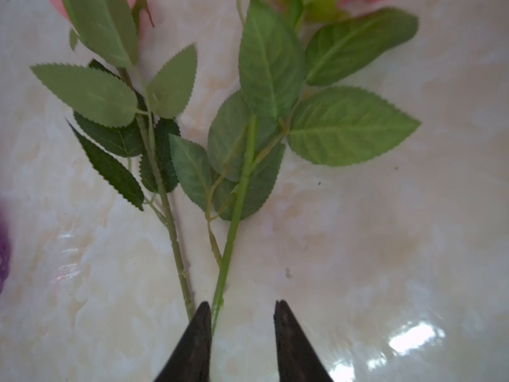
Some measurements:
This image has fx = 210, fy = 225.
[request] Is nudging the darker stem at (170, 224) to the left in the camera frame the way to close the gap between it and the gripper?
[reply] No.
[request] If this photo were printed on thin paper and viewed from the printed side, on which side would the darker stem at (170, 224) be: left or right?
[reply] Left.
